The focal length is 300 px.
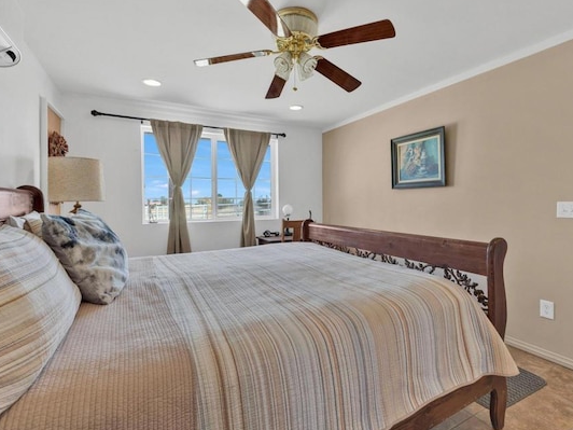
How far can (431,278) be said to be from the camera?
1449 millimetres

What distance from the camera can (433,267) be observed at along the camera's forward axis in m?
1.66

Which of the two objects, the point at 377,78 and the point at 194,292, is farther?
the point at 377,78

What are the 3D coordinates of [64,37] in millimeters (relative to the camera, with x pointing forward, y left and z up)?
(2285, 1608, 1296)

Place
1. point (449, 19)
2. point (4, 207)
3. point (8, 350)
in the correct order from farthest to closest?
point (449, 19) → point (4, 207) → point (8, 350)

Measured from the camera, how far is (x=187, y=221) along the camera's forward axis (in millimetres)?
4023

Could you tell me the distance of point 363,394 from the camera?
102 cm

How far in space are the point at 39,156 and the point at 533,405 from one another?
3978 millimetres

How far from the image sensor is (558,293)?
213 centimetres

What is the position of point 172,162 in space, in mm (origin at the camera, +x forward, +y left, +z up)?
(3807, 1382, 654)

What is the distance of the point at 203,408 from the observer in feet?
2.59

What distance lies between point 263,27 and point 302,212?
3005mm

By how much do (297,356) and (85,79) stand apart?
335 centimetres

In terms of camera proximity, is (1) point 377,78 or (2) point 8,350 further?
(1) point 377,78

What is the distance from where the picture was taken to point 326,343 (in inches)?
38.9

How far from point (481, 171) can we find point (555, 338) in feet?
4.63

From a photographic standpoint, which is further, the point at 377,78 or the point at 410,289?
the point at 377,78

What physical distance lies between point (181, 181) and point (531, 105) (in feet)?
11.9

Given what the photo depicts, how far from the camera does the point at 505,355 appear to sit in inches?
53.3

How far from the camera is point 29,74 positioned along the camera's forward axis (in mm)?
2437

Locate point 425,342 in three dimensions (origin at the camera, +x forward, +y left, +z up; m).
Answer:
(1.19, -0.56, -0.51)

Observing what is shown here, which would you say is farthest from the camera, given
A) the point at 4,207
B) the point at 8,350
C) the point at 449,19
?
the point at 449,19

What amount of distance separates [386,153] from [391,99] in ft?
2.07
